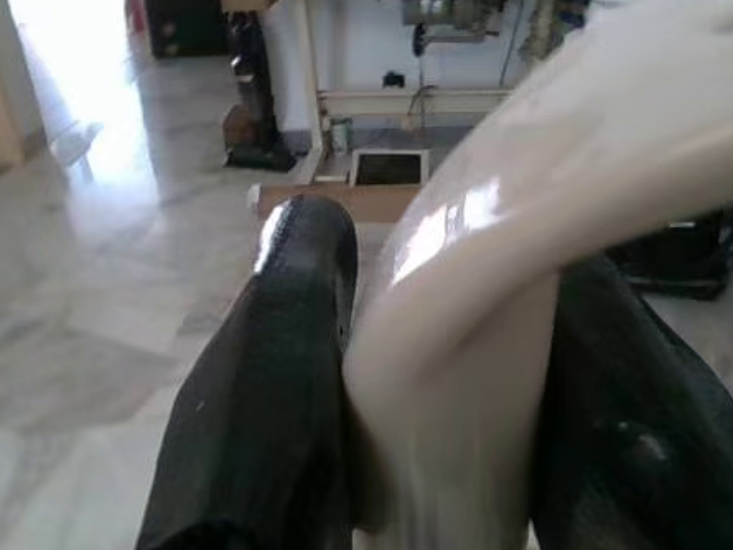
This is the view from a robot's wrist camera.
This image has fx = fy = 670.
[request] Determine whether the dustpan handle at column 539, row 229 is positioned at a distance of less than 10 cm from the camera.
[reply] yes
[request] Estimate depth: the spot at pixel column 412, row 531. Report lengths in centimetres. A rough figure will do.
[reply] 7
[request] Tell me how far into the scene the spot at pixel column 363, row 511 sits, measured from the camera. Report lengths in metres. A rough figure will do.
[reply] 0.07
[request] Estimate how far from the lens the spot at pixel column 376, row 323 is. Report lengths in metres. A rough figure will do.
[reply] 0.06
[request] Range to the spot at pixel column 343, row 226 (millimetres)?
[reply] 92
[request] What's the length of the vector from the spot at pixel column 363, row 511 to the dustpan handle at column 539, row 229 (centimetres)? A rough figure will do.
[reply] 3
